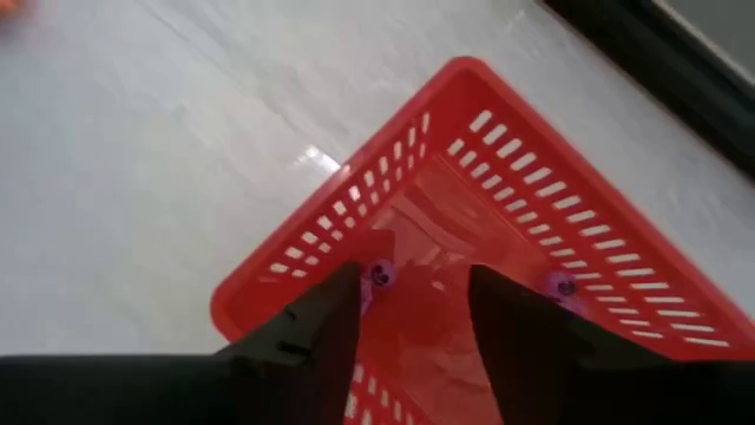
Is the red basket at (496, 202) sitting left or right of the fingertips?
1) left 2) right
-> 2)
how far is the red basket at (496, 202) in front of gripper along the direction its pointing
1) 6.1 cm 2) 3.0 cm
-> 1)
